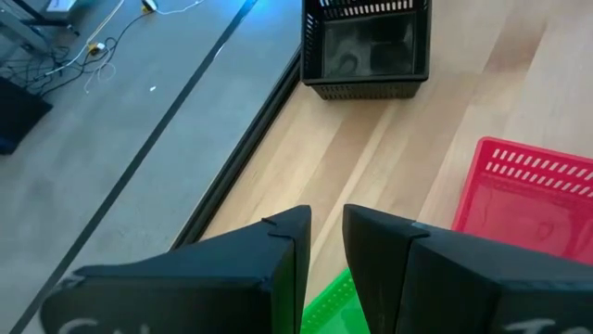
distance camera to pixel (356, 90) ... 0.40 m
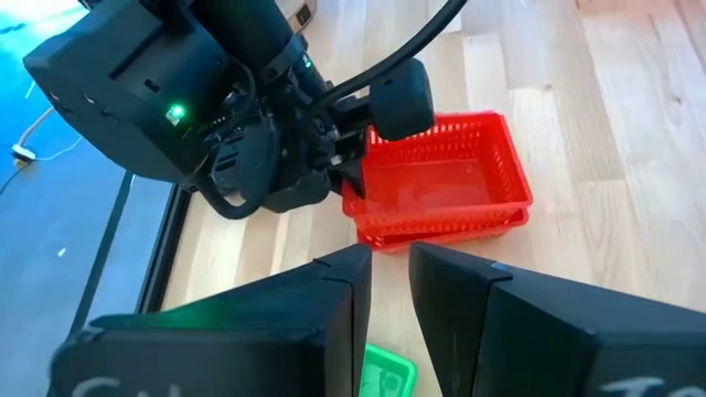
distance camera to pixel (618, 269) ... 0.32 m
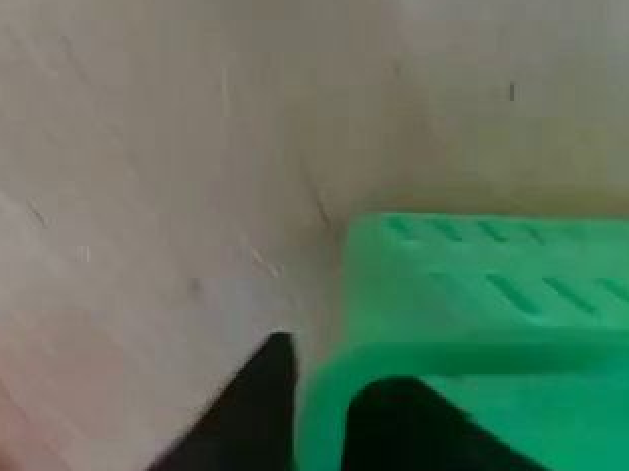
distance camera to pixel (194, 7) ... 0.09 m
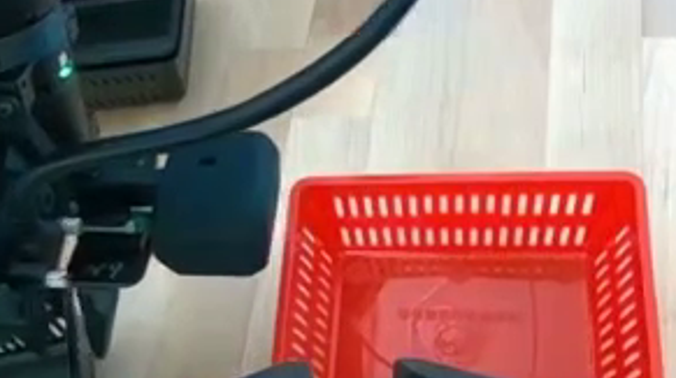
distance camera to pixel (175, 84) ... 0.44 m
